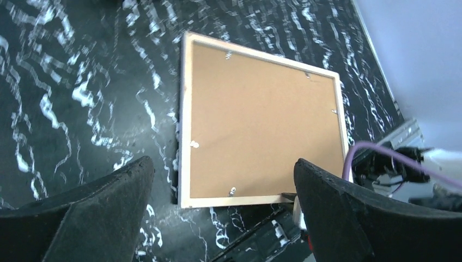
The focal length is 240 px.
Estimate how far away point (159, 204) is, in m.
0.411
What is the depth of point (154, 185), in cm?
41.3
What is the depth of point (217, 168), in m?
0.459
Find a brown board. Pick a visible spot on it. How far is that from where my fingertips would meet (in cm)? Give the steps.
Where the fingertips would meet: at (222, 161), depth ~ 14.9 cm
Brown board: at (262, 117), depth ~ 52.9 cm
Ahead = object depth - fingertip depth = 52.9 - 14.9 = 38.0 cm
Right of the fingertips ~ 8.2 cm
Down from the fingertips ~ -5.4 cm
Straight-line distance = sqrt(ahead**2 + right**2 + down**2) = sqrt(38.0**2 + 8.2**2 + (-5.4)**2) = 39.2 cm
